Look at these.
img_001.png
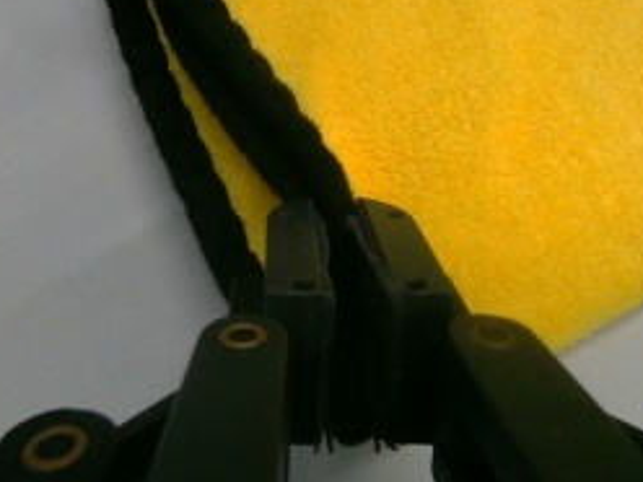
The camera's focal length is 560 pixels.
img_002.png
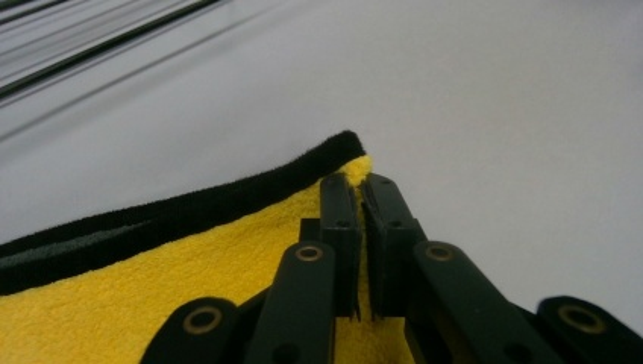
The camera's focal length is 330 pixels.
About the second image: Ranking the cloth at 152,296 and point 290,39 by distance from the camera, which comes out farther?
Point 290,39.

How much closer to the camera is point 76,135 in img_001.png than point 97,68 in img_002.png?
0.054 m.

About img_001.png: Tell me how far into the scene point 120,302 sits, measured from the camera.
0.117 m.

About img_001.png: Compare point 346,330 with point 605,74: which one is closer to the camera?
Point 346,330.

